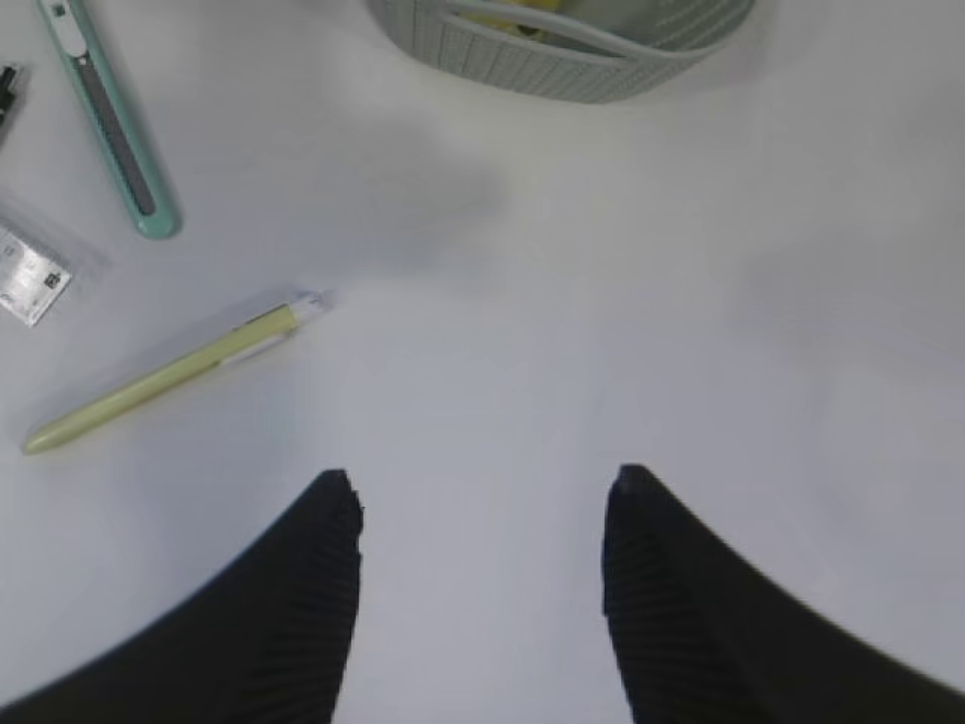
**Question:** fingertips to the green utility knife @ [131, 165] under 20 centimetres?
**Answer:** No.

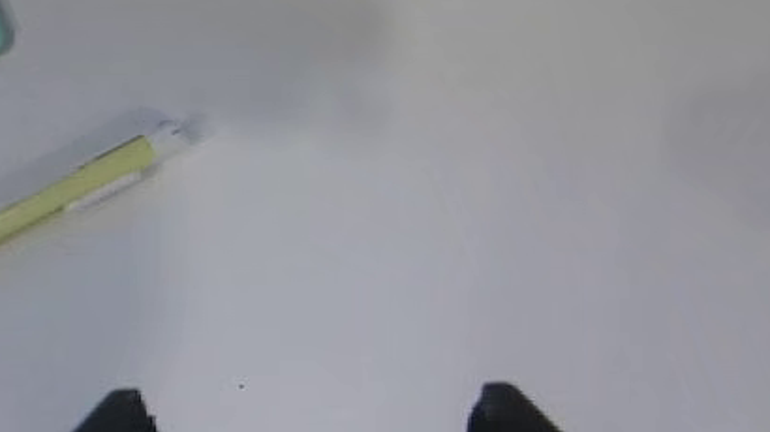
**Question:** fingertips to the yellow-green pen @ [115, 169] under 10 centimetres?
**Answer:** No.

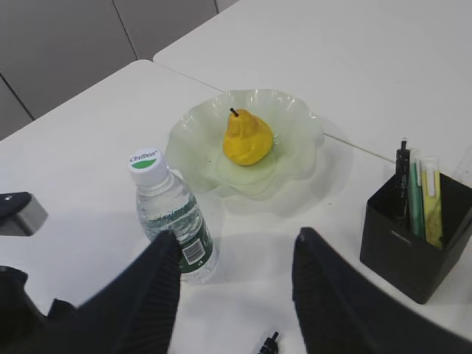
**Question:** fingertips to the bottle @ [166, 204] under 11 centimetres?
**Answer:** No.

